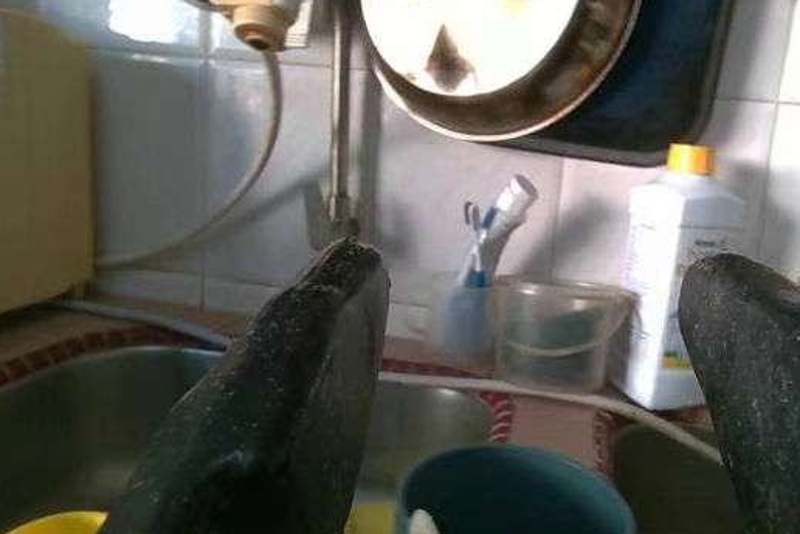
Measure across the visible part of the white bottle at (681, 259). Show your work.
Actual span ~ 22.8 cm
Opposite edges: (664, 408), (694, 146)
Span in pixels = sqrt((694 - 664)**2 + (408 - 146)**2) = 264 px
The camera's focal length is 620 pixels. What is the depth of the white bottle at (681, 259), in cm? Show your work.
Distance = focal length * actual span / span in pixels = 620 * 22.8 / 264 = 53.5 cm
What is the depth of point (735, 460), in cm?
8.1
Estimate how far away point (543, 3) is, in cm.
50.9
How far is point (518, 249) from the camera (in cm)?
63.5
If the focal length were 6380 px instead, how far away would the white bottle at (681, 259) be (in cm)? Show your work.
Distance = focal length * actual span / span in pixels = 6380 * 22.8 / 264 = 551.0 cm
